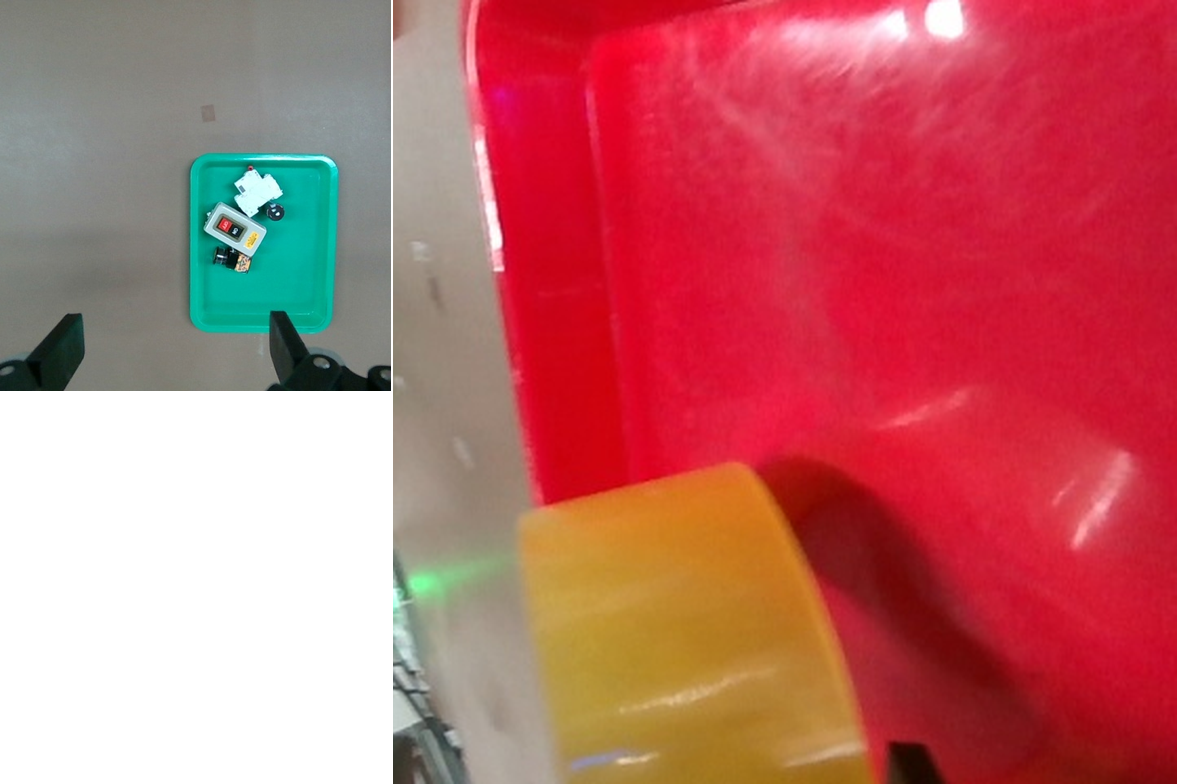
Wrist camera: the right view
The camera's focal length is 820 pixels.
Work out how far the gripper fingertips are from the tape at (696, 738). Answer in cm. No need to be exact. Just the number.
4

